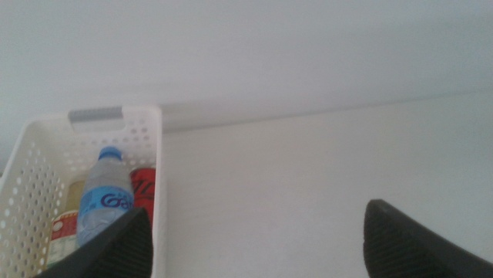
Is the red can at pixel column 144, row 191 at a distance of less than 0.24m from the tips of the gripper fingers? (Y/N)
N

